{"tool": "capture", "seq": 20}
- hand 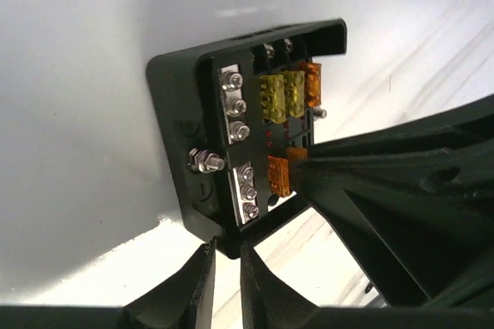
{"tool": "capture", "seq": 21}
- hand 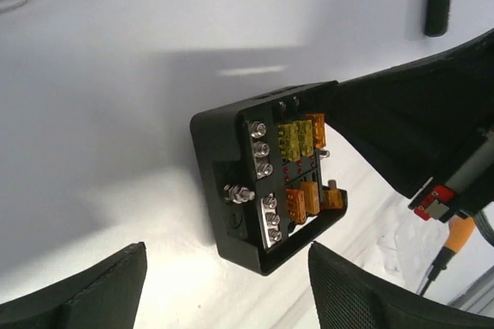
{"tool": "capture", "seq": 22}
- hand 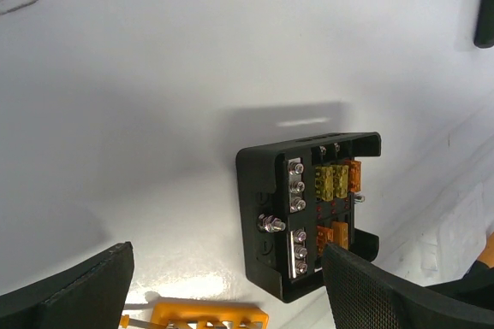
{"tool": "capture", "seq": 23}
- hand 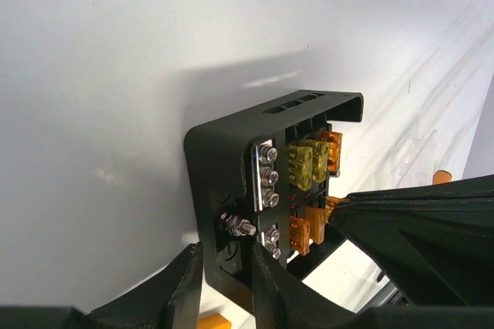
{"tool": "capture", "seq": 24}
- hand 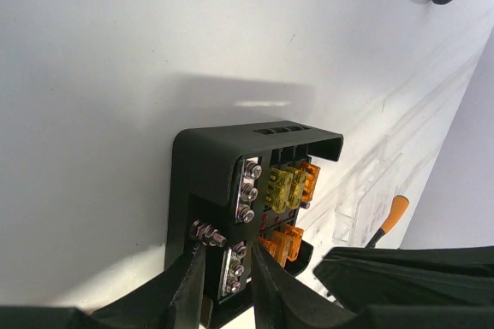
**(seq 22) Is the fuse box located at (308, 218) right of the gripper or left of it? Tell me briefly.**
right

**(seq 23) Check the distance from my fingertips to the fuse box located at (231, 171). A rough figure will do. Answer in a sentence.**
The gap is 5 centimeters.

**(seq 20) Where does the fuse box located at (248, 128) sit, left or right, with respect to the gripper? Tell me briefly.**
From what I can see, right.

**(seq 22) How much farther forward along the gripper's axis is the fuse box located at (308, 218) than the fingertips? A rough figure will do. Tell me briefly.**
3 centimeters from the fingertips.

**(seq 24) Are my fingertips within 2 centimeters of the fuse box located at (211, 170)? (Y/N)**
N

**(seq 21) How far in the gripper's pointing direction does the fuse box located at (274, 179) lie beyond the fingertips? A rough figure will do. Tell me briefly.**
Estimated 4 centimeters.

